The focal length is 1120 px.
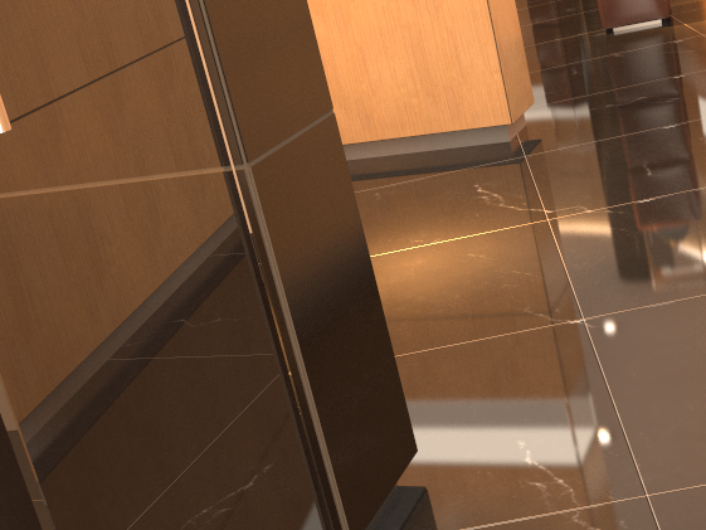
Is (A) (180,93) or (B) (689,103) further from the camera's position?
(B) (689,103)

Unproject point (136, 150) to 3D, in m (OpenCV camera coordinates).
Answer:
(-0.35, -0.19, 1.81)

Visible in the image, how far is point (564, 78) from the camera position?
671cm

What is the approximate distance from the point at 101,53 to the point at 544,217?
2.88 metres

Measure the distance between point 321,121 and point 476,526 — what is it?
965mm

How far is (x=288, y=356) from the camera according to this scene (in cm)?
232

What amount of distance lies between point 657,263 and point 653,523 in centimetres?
146

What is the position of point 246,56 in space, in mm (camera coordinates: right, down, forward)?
(-211, -412, 2192)

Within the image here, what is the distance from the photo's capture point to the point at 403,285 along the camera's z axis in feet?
13.3

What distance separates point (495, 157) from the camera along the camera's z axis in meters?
5.38

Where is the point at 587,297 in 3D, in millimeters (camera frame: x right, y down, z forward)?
(747, 104, 3548)

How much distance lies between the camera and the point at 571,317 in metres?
3.43

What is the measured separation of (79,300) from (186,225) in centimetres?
38

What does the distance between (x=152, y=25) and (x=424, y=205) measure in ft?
10.1

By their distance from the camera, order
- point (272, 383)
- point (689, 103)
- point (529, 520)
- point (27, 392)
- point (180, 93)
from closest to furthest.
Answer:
point (27, 392)
point (180, 93)
point (272, 383)
point (529, 520)
point (689, 103)

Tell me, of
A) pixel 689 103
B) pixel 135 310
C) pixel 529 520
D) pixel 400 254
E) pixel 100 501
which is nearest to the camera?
pixel 100 501

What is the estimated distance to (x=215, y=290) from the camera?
6.67ft

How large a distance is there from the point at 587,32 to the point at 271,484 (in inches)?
257

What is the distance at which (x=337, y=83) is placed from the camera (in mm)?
5820

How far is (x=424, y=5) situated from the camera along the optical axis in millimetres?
5449

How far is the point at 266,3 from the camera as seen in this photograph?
2.27 metres

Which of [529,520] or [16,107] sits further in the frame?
[529,520]
